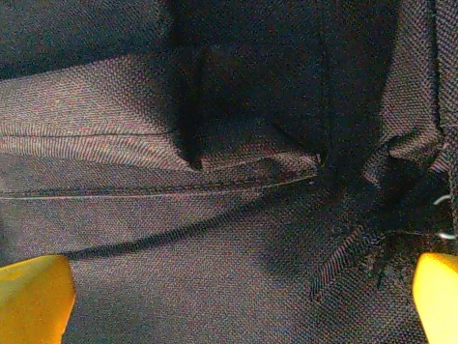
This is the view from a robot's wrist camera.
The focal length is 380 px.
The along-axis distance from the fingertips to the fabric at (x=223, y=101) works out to 51 mm.
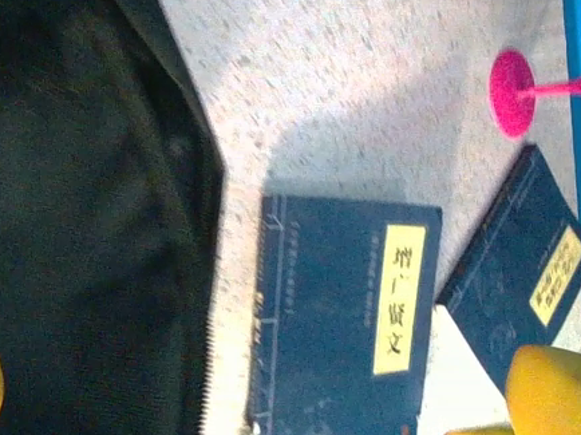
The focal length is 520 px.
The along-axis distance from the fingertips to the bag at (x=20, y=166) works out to 68 mm.
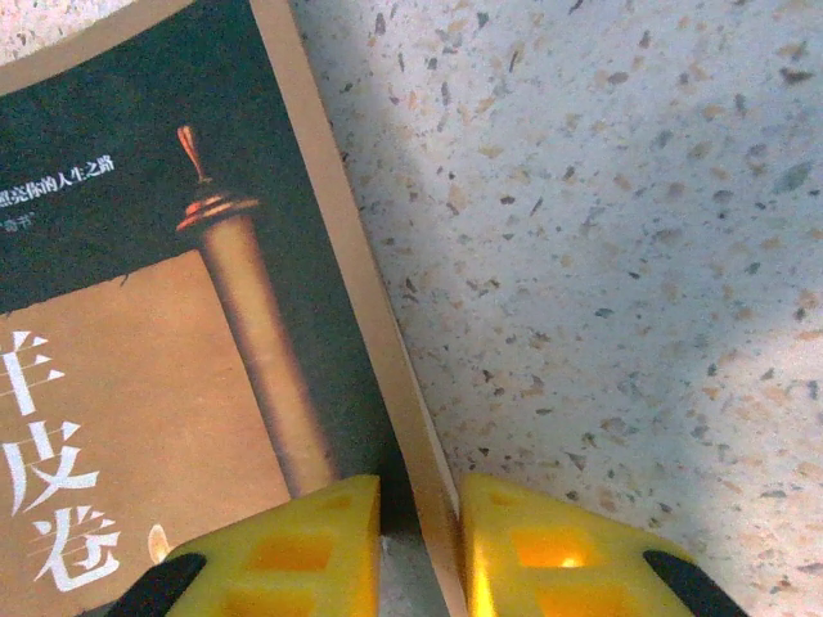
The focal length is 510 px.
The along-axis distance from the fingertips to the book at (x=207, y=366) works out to 13 mm.
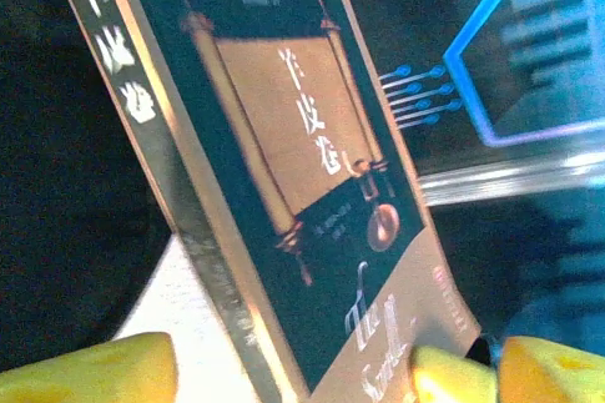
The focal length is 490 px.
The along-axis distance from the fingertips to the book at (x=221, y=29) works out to 82 mm.
